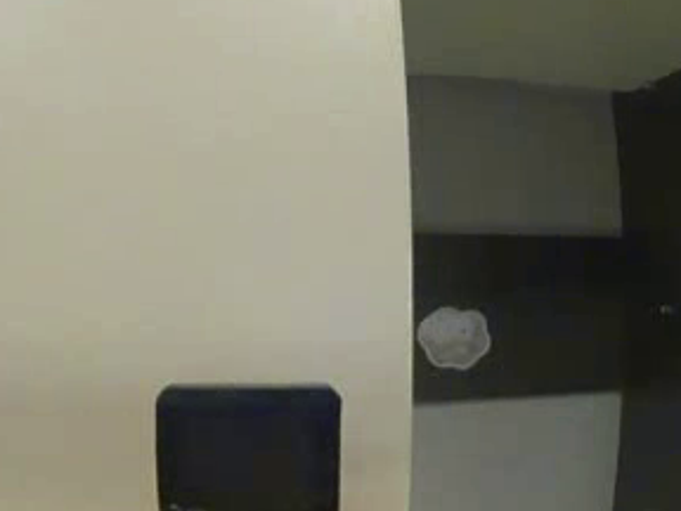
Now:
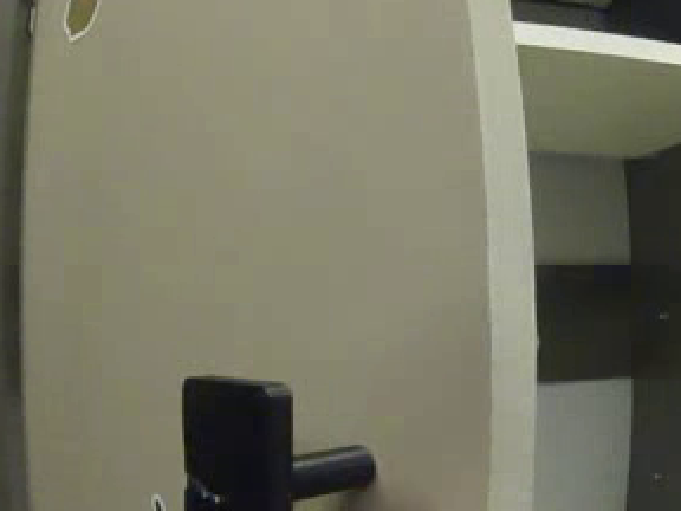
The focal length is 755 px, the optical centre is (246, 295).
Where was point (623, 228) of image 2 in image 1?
[612, 190]
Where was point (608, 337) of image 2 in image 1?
[596, 335]
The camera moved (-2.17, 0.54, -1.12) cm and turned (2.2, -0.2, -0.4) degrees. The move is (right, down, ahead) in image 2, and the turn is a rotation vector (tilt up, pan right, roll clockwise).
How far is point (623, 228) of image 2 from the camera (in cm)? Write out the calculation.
Same point in image 1: (612, 190)
Lens distortion: too large to triangulate
Depth ≈ 51.0 cm
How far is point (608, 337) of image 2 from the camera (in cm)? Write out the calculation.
Same point in image 1: (596, 335)
Lens distortion: too large to triangulate
Depth ≈ 50.6 cm
